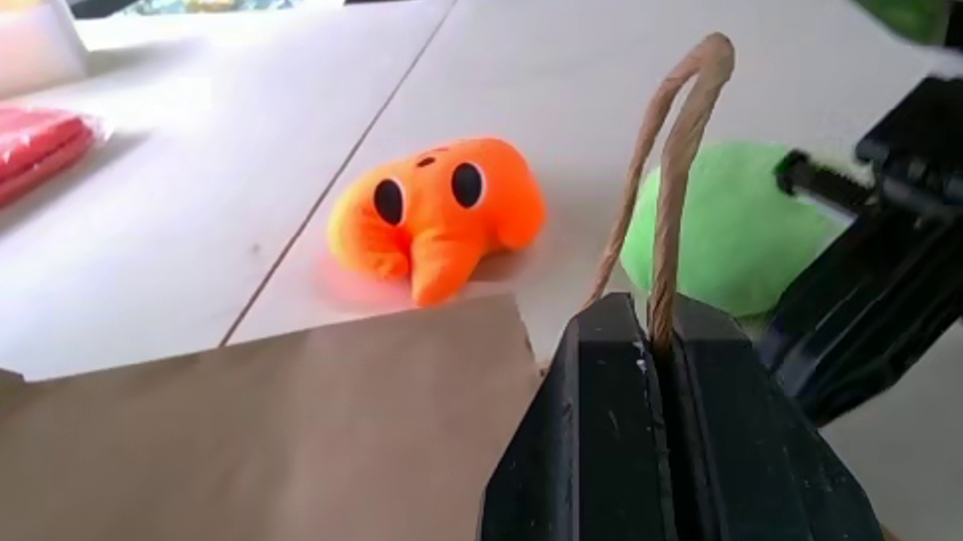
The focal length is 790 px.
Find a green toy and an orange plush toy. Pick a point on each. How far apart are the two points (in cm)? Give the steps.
Green toy: at (749, 237), depth ≈ 28.9 cm
Orange plush toy: at (422, 217), depth ≈ 33.4 cm
Gap across the image ≈ 12.8 cm
Depth gap = 33.4 - 28.9 = 4.5 cm
Straight-line distance = sqrt(gap across the image^2 + depth gap^2) = sqrt(12.8^2 + 4.5^2) = 13.6 cm
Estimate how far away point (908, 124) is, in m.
0.19
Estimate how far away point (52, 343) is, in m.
0.35
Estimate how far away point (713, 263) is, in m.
0.29
